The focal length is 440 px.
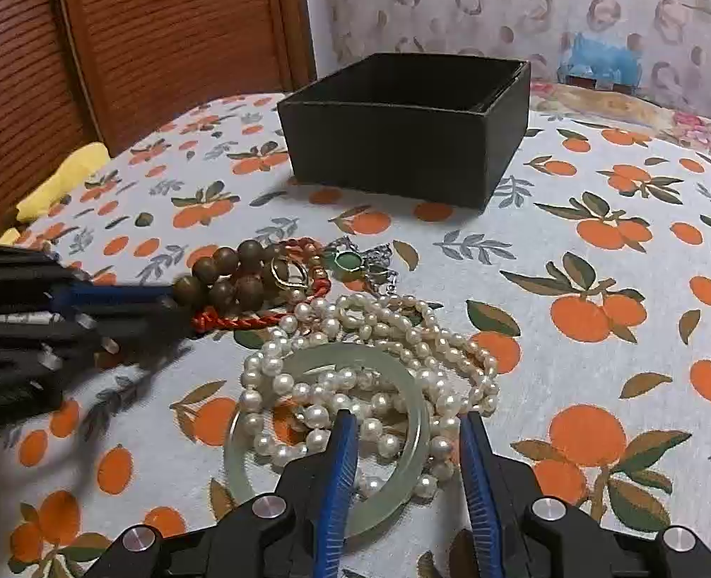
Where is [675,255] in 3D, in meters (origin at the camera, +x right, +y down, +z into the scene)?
(0.165, -0.021, 0.182)

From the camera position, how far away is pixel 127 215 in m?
0.30

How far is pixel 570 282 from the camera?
0.592 feet

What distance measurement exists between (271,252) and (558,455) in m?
0.15

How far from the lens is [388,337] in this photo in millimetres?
172

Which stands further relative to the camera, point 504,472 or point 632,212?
point 632,212

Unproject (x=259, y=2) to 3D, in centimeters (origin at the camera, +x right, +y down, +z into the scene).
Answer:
(-32.6, -89.7, 113.2)

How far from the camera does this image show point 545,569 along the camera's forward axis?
0.06m

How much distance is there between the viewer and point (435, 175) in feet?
0.75

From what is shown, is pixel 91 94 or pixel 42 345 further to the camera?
pixel 91 94

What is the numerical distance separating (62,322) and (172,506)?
0.08 meters

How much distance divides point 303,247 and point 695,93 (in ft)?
6.96

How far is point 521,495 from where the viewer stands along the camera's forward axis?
7.6 centimetres

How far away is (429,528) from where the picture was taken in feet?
0.38

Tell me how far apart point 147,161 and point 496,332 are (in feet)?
1.21

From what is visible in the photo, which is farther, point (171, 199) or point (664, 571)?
point (171, 199)

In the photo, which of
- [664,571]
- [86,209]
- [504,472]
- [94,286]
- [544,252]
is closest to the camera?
[664,571]

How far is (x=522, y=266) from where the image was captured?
0.19 meters

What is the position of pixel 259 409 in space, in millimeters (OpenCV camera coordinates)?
(-35, 42, 150)

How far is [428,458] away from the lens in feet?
0.41

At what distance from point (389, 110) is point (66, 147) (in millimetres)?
922

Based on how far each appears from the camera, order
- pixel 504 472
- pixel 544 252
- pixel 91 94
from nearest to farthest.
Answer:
pixel 504 472
pixel 544 252
pixel 91 94

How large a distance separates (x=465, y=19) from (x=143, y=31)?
156.7 centimetres
